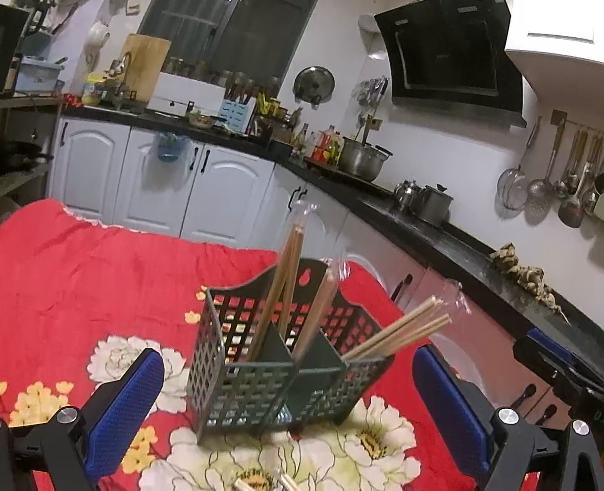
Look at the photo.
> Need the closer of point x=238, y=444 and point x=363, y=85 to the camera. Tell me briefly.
Between point x=238, y=444 and point x=363, y=85, the one that comes first in depth is point x=238, y=444.
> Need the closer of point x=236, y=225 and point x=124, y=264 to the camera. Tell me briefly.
Between point x=236, y=225 and point x=124, y=264, the one that comes first in depth is point x=124, y=264.
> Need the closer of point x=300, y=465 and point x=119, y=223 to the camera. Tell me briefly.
Between point x=300, y=465 and point x=119, y=223, the one that comes first in depth is point x=300, y=465.
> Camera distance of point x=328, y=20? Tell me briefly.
The range from the camera to point x=328, y=20 is 6.2 ft.
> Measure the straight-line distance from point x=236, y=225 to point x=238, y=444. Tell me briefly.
Going straight from point x=236, y=225 to point x=238, y=444 covers 5.2 ft.
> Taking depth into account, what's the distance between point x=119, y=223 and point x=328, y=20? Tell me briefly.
Measured in 3D, the distance from point x=119, y=223 to point x=328, y=20 is 6.8 ft.
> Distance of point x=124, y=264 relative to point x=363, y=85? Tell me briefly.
The vector from point x=363, y=85 to point x=124, y=264 has a length of 7.0 ft.
